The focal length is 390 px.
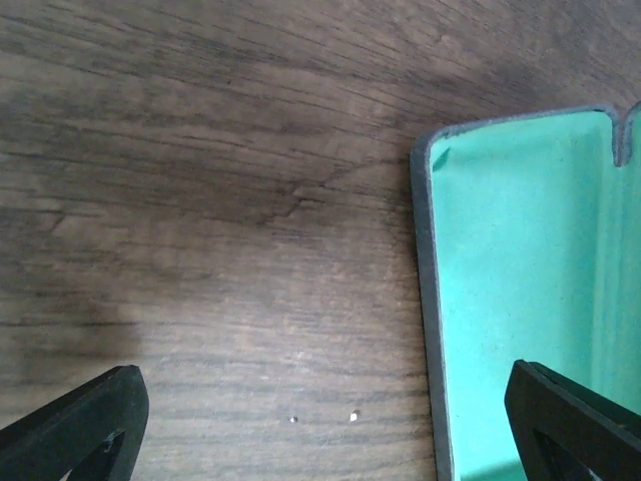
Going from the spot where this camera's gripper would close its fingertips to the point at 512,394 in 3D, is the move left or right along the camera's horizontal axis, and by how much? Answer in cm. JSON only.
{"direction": "right", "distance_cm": 4.4}

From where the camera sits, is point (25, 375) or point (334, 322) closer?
point (25, 375)

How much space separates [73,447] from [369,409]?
0.103m

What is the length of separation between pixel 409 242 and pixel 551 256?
2.67 inches

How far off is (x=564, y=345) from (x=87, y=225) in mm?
189

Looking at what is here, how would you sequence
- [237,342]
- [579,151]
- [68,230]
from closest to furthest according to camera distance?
[68,230] → [237,342] → [579,151]

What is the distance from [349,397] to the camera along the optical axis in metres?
0.142

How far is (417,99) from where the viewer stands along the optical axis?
130 mm

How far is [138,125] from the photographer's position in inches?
3.87

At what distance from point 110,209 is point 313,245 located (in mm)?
58

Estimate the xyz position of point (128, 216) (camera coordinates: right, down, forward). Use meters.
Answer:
(-0.051, -0.007, 0.101)

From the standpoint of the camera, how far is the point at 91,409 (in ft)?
0.240

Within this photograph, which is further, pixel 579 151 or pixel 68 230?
pixel 579 151

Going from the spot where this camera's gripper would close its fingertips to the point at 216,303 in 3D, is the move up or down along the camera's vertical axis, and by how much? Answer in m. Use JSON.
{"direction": "up", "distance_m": 0.017}

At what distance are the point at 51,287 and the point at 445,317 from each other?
0.125 meters

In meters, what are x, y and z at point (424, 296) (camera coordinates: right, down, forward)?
(0.036, 0.019, 0.144)

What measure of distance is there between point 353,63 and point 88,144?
0.077 metres

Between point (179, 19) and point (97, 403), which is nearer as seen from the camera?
point (97, 403)

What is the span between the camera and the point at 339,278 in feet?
0.429

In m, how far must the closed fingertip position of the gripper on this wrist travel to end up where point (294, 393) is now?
0.041

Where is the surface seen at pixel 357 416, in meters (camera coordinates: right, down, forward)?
(0.012, 0.064, 0.146)

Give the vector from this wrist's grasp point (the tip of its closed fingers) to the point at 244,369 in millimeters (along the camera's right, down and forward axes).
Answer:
(-26, 5, 28)

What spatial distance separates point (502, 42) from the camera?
5.54 inches

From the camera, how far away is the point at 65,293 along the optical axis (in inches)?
3.87

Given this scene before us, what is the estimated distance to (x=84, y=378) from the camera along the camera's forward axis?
104 mm

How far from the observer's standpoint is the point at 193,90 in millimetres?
102

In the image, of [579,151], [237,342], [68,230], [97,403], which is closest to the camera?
[97,403]
